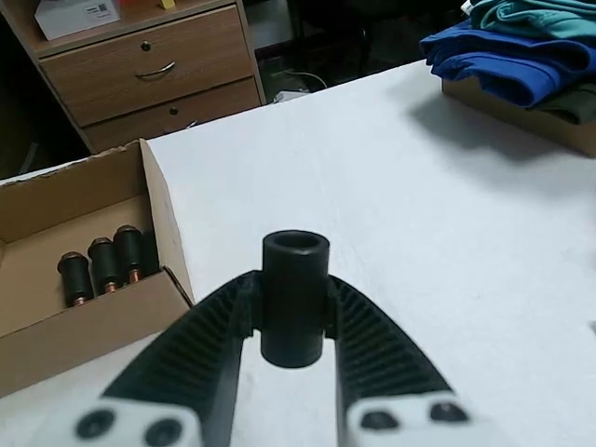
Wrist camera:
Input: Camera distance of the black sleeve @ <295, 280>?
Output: 0.123 m
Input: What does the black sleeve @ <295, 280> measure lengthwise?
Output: 0.043 m
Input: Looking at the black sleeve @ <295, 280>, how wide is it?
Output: 0.020 m
